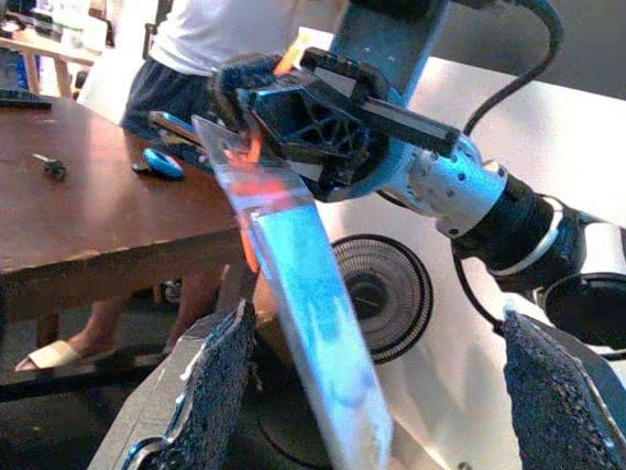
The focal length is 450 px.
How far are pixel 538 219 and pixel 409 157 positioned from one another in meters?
0.097

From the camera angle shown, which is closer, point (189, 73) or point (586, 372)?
point (586, 372)

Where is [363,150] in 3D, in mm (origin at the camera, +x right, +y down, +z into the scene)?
(21, -34, 182)

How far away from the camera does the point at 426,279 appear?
0.998 metres

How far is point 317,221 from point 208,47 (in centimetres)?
90.8

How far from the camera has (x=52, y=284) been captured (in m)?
0.435

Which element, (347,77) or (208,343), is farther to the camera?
(347,77)

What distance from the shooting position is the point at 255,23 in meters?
0.935

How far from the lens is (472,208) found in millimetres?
260

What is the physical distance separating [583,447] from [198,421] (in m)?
0.064

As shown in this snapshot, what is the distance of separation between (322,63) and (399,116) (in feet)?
0.121

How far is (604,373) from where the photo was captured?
80 mm

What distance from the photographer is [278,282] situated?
121mm

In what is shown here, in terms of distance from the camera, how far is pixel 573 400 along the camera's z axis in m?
0.078

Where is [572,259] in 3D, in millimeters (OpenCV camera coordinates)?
(161, 15, 276)

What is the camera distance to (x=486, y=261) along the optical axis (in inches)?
11.14

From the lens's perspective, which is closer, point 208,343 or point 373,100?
point 208,343
